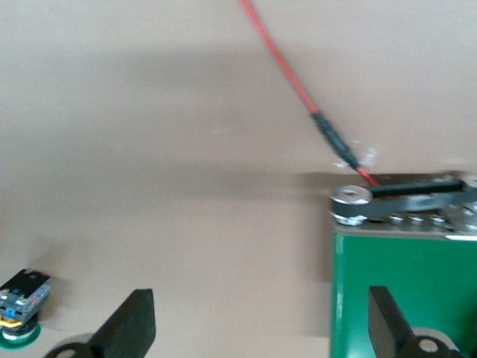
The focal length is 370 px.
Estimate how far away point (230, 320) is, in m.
0.386
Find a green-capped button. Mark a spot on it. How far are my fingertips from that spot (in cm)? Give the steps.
Where the fingertips would meet: at (263, 295), depth ≈ 16.4 cm
Green-capped button: at (22, 304), depth ≈ 35.9 cm
Ahead = object depth - fingertip depth = 35.9 - 16.4 = 19.5 cm
Right of the fingertips ≈ -25.3 cm
Down from the fingertips ≈ 8.4 cm
Straight-line distance = √(ahead² + right² + down²) = √(19.5² + (-25.3)² + 8.4²) = 33.0 cm
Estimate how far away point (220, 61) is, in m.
0.290
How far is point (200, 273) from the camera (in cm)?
36.8
